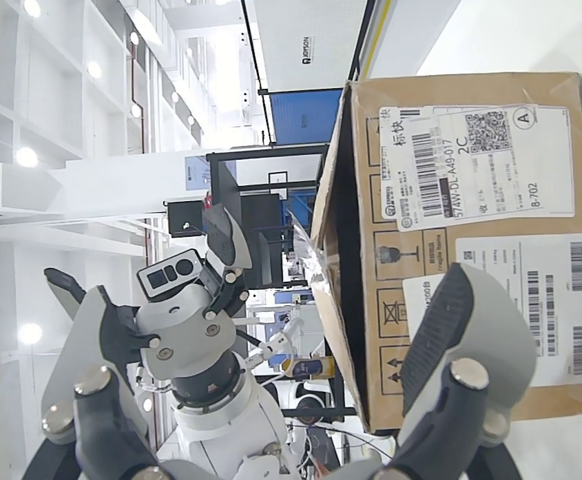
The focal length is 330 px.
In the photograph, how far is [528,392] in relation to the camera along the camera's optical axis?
21.5 cm

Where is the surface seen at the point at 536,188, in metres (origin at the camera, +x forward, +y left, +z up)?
(0.220, -0.166, 0.035)

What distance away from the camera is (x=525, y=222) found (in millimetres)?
219

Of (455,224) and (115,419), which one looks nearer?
(115,419)

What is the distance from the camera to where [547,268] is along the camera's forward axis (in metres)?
0.217

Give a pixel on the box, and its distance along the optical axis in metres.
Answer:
(476,232), 0.220 metres

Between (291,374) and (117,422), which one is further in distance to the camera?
(291,374)

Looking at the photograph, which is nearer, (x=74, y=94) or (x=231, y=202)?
(x=231, y=202)

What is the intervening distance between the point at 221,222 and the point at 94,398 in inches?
6.90

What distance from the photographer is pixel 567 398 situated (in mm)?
212

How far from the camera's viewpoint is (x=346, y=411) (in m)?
0.870

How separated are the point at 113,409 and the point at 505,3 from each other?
16.01 inches

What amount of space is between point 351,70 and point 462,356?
11.932 feet

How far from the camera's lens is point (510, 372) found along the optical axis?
0.247ft

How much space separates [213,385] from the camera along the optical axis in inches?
11.62

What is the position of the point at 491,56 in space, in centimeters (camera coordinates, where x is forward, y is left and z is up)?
(32.1, -19.9, 18.2)

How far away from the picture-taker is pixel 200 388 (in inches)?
11.32
